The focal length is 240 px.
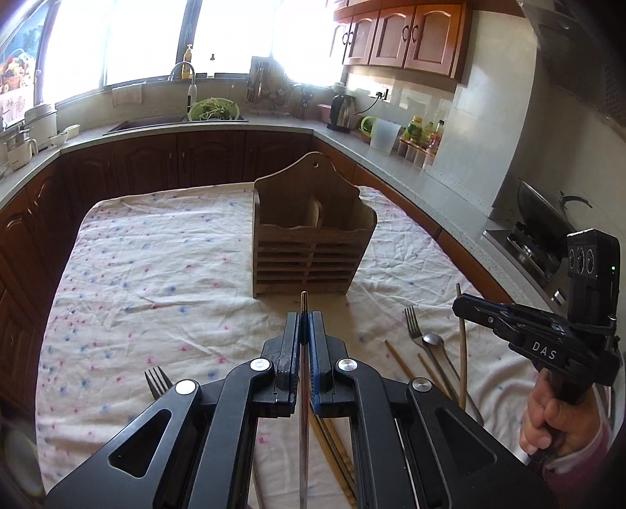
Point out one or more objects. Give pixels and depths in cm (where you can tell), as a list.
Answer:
- metal chopstick (303,309)
- tablecloth (156,274): 31.6 cm
- spoon (432,340): 30.5 cm

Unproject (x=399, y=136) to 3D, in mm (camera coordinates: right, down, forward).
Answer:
(560, -688, 1176)

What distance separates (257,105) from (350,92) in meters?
0.858

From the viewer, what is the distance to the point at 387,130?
3.114 ft

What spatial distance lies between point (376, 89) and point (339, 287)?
1683 millimetres

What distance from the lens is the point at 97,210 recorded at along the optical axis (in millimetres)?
391

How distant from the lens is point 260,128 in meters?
1.086

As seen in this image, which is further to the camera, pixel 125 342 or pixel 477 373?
pixel 477 373

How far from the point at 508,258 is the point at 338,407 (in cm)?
65.3

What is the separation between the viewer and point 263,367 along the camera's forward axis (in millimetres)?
76

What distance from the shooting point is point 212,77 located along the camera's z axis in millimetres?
1224

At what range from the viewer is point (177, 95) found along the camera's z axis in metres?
1.172

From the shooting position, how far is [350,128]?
1.278m

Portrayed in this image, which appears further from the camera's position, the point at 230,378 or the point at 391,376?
the point at 391,376

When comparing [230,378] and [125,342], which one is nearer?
[230,378]

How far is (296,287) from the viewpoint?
331 millimetres

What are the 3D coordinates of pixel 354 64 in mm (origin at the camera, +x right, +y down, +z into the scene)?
(332, -1193, 1119)

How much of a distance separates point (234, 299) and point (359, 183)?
2.457ft
